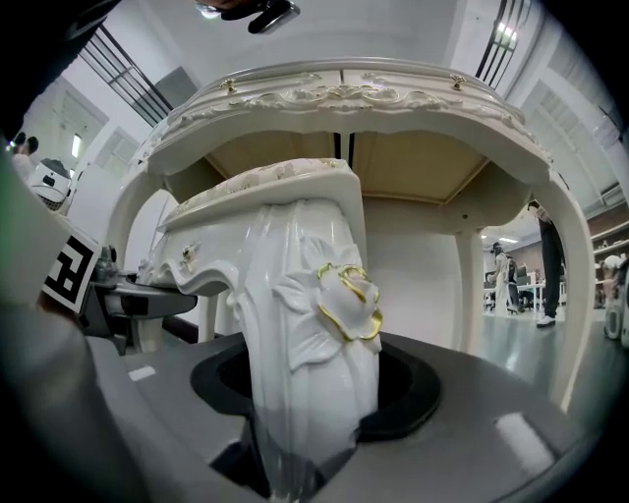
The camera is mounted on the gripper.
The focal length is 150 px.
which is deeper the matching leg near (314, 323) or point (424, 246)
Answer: Between the matching leg near (314, 323) and point (424, 246), the object deeper in the scene is point (424, 246).
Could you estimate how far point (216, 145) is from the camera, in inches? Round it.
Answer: Along the camera's viewing axis, point (216, 145) is 7 in out.
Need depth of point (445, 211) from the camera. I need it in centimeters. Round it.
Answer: The estimated depth of point (445, 211) from the camera is 41 cm.
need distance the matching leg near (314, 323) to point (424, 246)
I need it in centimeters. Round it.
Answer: Going straight from the matching leg near (314, 323) to point (424, 246) covers 53 cm.
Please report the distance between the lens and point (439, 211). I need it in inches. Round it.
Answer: The distance from the camera to point (439, 211) is 16 in.
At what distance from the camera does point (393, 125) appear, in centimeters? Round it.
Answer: The range from the camera to point (393, 125) is 13 cm.
